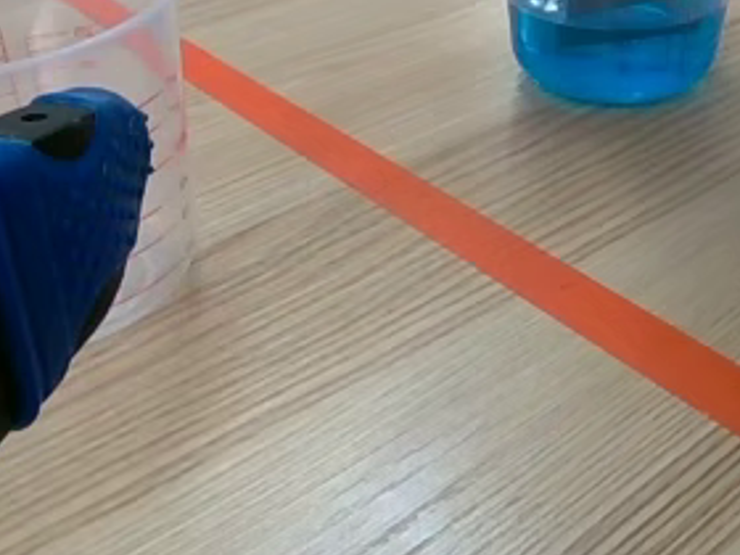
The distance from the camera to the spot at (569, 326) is 10.6 in.
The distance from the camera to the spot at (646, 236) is 11.8 in.
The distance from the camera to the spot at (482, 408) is 9.8 in.
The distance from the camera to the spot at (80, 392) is 10.3 in.
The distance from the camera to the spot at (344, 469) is 9.3 in.
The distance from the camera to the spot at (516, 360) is 10.2 in.
